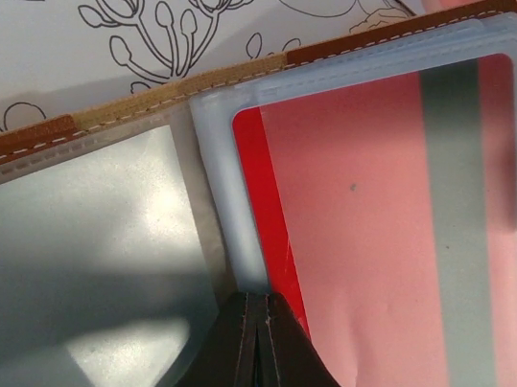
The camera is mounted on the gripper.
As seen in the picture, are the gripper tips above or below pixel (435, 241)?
The gripper tips appear below pixel (435, 241) in the picture.
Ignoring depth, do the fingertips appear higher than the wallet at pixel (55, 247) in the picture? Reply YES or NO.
NO.
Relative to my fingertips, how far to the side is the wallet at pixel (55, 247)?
Should be 1.5 in left.
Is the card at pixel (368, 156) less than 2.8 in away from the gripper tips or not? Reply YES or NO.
YES
